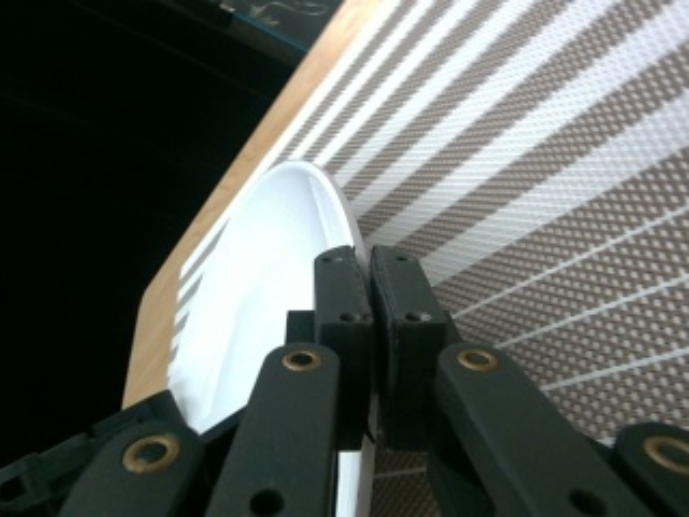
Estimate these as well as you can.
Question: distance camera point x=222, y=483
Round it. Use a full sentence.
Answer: The camera sees point x=222, y=483 at a depth of 0.05 metres.

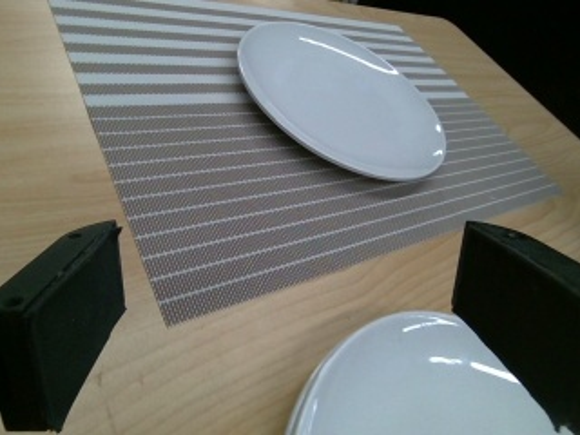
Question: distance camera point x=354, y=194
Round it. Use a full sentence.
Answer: The camera sees point x=354, y=194 at a depth of 0.30 metres.

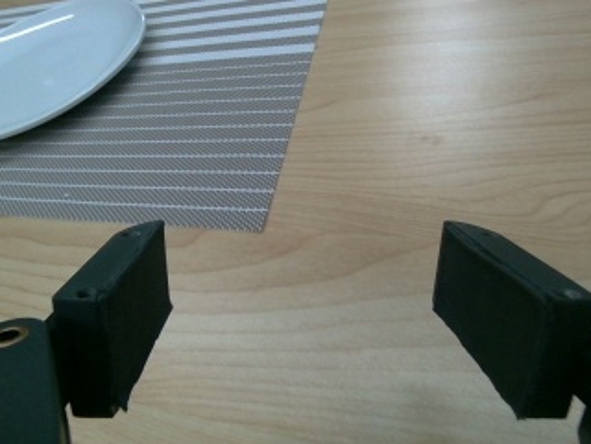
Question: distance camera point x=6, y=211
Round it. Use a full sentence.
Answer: The camera sees point x=6, y=211 at a depth of 0.24 metres.

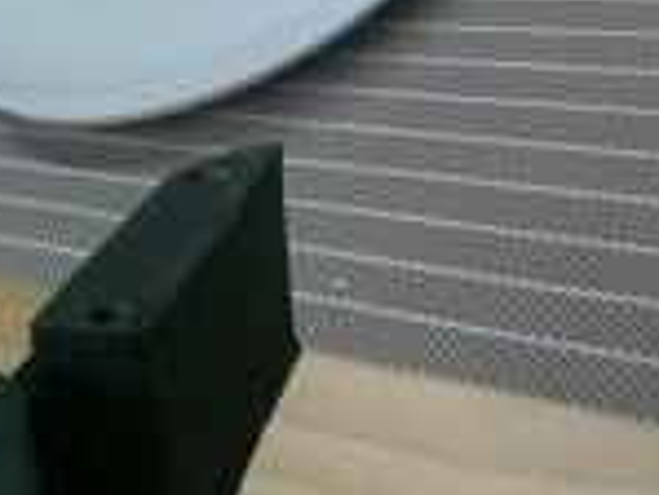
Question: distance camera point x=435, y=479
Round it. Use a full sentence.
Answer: The camera sees point x=435, y=479 at a depth of 0.20 metres.

